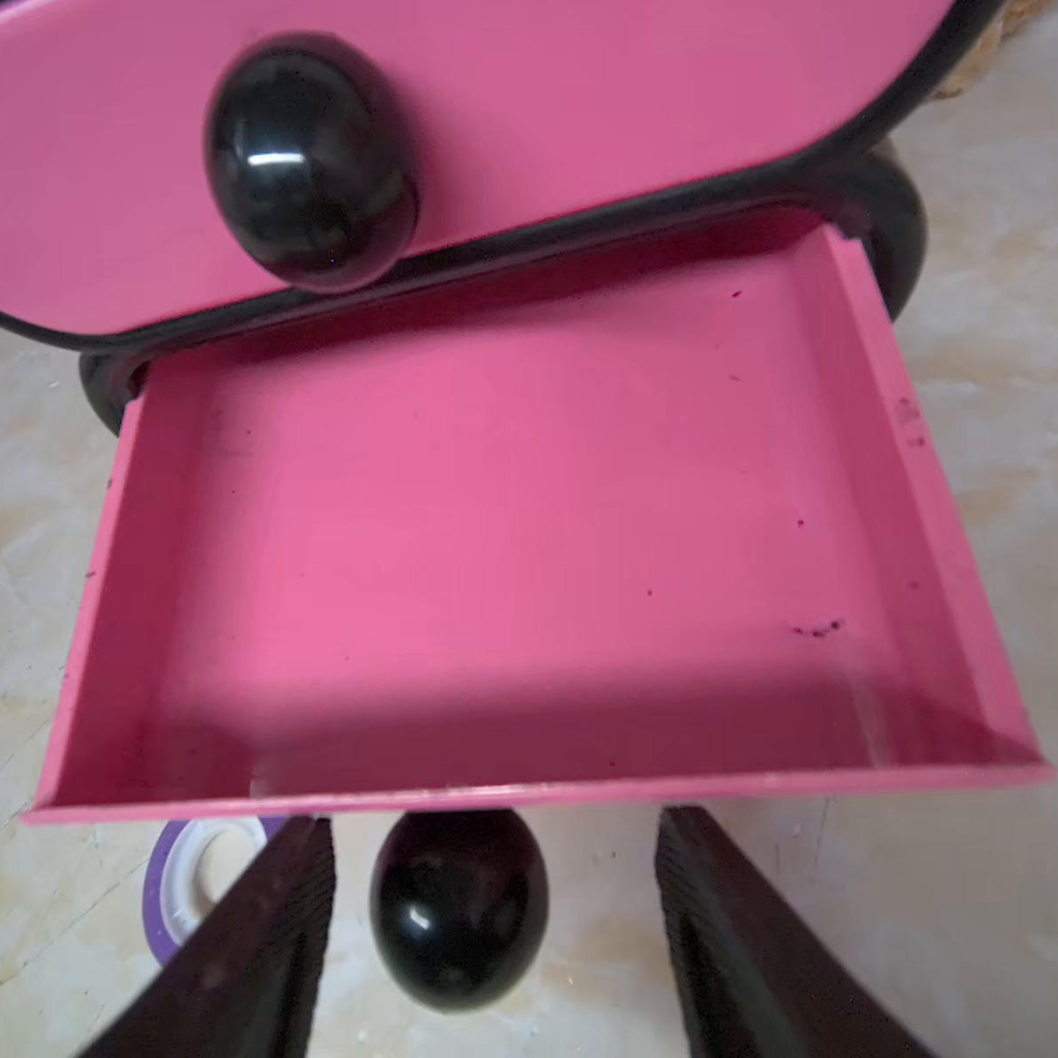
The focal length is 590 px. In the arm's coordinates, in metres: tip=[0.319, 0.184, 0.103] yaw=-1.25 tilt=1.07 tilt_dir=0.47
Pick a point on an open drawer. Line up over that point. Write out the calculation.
Open drawer: at (918, 514)
Spot straight below the gripper: (489, 859)
Error right in the picture ≈ 0.075 m
Error up in the picture ≈ 0.045 m
Picture right, in the arm's axes = (cos(yaw), sin(yaw)) = (cos(-1.25), sin(-1.25)) = (0.315, -0.949)
Picture up, in the arm's axes = (-sin(yaw), cos(yaw)) = (0.949, 0.315)
Move = error right × picture right + error up × picture up = 0.075 × (0.315, -0.949) + 0.045 × (0.949, 0.315) = (0.066, -0.057) m
Goal = tip + move = (0.319, 0.184) + (0.066, -0.057) = (0.385, 0.127) m
Length of the move = √(0.066² + (-0.057)²) = 0.087 m
Already lined up (within 0.02 m)? 0.087 ≥ 0.02, so no
